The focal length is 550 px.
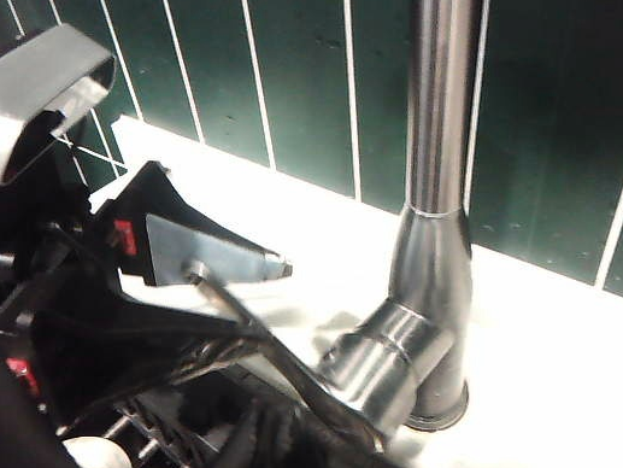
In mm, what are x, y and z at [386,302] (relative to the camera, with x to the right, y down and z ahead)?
(36, 33, 263)

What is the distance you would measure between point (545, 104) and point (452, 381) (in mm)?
148

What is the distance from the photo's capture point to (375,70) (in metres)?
0.29

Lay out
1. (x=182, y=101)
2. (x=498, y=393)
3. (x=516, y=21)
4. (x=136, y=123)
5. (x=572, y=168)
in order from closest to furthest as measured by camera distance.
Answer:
(x=516, y=21)
(x=572, y=168)
(x=498, y=393)
(x=182, y=101)
(x=136, y=123)

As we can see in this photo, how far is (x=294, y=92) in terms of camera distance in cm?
33.4

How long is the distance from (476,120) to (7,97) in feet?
0.70

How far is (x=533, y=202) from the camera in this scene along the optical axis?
29.4 cm

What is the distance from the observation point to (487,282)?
1.084 ft

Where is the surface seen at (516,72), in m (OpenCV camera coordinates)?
(0.097, -0.076, 0.254)

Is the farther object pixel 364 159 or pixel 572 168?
pixel 364 159

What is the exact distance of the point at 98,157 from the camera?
56.0cm

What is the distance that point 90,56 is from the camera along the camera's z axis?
206mm

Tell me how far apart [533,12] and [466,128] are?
0.07 m

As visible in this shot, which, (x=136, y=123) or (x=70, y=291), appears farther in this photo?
(x=136, y=123)

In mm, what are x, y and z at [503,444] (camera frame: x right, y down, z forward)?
(103, 113, 296)

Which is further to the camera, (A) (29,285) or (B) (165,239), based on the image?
(B) (165,239)

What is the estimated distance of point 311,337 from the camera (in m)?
0.36

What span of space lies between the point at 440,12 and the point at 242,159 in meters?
0.26

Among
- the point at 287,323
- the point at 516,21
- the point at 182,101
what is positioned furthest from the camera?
the point at 182,101

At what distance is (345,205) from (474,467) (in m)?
0.17

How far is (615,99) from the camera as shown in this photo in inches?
9.36

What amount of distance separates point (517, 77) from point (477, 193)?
76 millimetres

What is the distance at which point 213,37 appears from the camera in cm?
34.9
